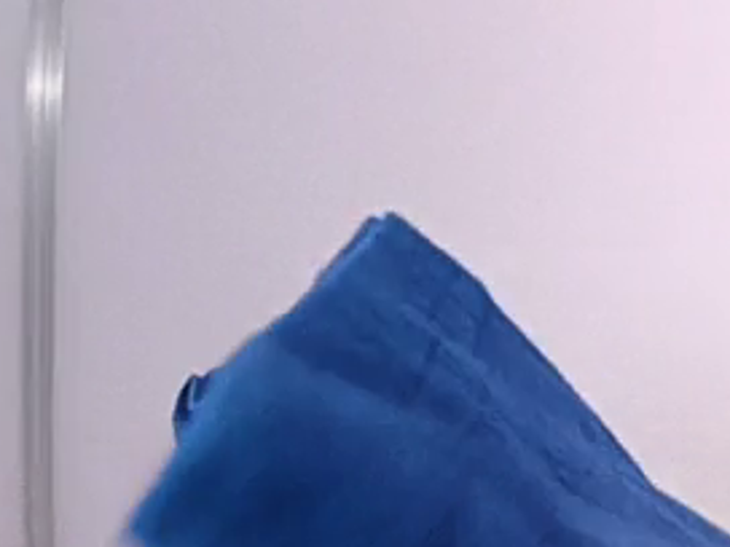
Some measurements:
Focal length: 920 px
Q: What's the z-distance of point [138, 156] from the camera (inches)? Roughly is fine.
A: Looks like 33 inches.
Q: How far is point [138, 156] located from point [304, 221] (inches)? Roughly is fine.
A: 8 inches or so.
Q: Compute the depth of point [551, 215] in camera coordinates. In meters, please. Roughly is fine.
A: It's about 0.61 meters away.
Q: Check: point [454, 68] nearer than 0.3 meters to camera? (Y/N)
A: N
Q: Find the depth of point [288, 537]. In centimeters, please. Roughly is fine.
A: That's 9 centimeters.
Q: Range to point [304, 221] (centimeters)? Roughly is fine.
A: It's about 73 centimeters away.
